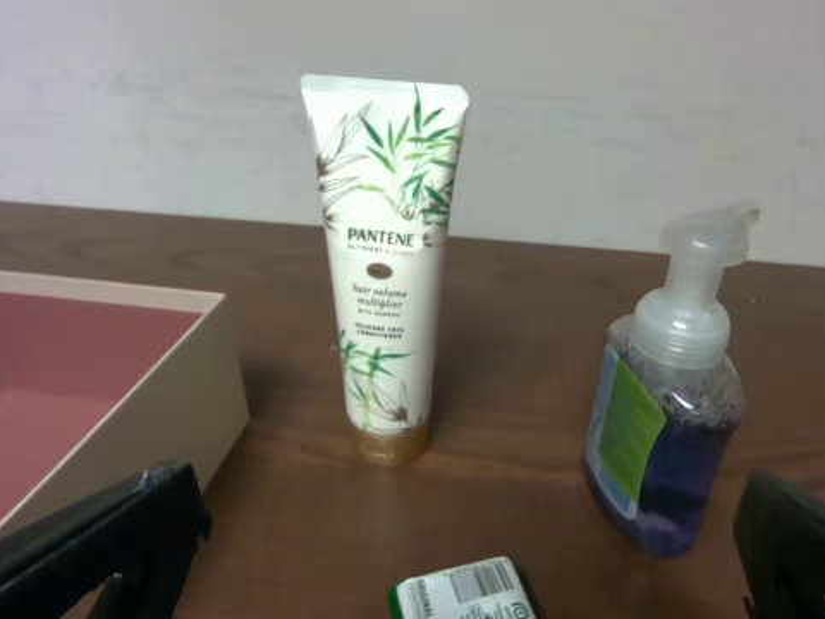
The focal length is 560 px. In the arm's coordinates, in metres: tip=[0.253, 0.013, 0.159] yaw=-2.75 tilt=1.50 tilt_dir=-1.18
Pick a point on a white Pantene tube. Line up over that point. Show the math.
White Pantene tube: at (380, 258)
Spot straight below the gripper: below the picture
Error right in the picture ≈ -0.040 m
Error up in the picture ≈ 0.179 m
Picture right, in the arm's axes = (cos(yaw), sin(yaw)) = (cos(-2.75), sin(-2.75)) = (-0.924, -0.382)
Picture up, in the arm's axes = (-sin(yaw), cos(yaw)) = (0.382, -0.924)
Move = error right × picture right + error up × picture up = -0.040 × (-0.924, -0.382) + 0.179 × (0.382, -0.924) = (0.105, -0.150) m
Target = tip + move = (0.253, 0.013) + (0.105, -0.150) = (0.358, -0.137) m
Length of the move = √(0.105² + (-0.150)²) = 0.183 m
Lined up to begin with (within 0.02 m)? 0.183 ≥ 0.02, so no
